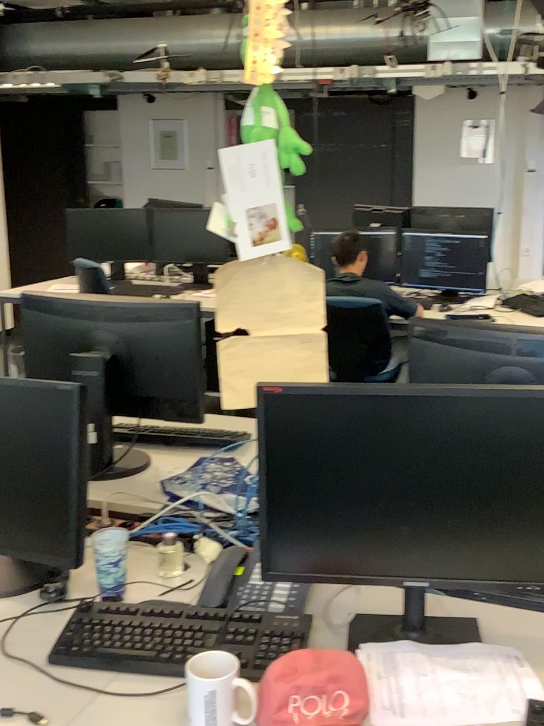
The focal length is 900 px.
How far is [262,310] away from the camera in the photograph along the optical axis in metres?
1.73

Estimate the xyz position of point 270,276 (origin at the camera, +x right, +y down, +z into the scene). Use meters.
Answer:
(0.00, -0.16, 1.72)

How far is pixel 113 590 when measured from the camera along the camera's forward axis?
75.5 inches

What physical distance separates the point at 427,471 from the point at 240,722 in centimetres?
50

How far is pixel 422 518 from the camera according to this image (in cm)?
156

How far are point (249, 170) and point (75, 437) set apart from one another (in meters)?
0.68

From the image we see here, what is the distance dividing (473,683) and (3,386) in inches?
42.6

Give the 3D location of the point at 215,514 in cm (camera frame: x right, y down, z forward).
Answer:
(-13, 36, 216)

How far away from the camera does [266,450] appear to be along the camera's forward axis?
1583mm

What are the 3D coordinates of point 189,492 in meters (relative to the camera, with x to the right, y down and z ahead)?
(-0.20, 0.32, 2.29)

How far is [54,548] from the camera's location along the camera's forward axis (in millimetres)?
1859

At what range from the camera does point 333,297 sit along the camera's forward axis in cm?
471

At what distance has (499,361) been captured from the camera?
7.11ft

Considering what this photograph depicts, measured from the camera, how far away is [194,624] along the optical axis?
1694 millimetres

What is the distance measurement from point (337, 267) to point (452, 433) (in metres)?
3.25

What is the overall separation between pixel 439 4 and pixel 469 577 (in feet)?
12.3

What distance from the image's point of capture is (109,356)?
2.55 metres
